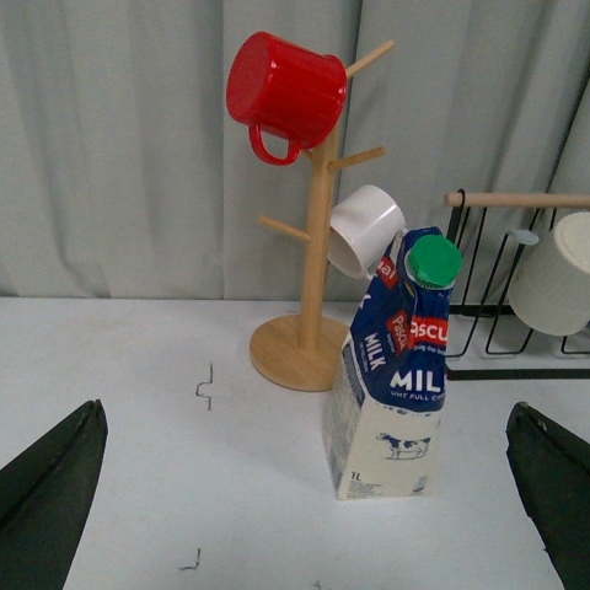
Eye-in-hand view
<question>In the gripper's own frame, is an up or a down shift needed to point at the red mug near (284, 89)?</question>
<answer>up</answer>
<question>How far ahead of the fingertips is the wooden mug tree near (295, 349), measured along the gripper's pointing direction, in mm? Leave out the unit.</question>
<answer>345</answer>
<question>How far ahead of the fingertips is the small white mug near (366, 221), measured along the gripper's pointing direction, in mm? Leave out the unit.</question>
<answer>351</answer>
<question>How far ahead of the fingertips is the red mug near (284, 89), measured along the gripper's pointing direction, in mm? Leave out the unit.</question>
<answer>295</answer>
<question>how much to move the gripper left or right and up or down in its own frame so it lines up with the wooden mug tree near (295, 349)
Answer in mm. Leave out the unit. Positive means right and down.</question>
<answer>+36, +231</answer>
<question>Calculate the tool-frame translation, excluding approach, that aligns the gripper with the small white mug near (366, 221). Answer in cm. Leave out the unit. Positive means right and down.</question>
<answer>+9.6, +9.2</answer>
